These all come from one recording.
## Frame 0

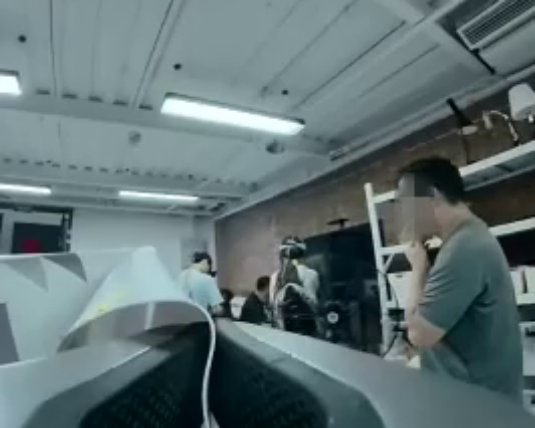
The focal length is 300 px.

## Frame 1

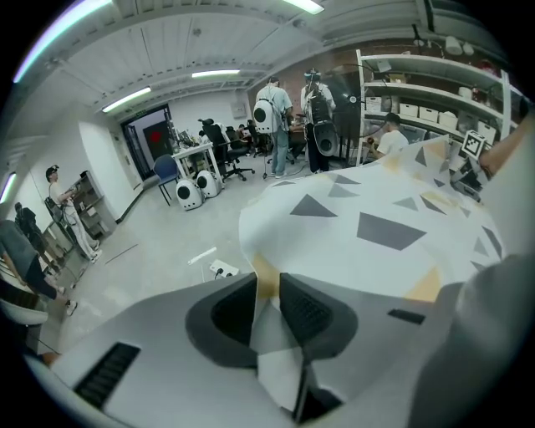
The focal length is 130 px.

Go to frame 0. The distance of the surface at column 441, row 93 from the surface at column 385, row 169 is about 0.95m.
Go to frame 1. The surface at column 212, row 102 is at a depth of 3.34m.
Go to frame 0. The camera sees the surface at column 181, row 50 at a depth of 1.87m.
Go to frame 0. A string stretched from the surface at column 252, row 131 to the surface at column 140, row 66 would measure 1.43m.
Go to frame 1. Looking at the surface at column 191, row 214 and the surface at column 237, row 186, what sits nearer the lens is the surface at column 191, row 214.
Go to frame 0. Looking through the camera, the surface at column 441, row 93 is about 2.74m away.
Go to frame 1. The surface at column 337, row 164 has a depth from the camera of 2.31m.
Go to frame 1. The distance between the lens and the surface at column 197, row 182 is 1.69m.
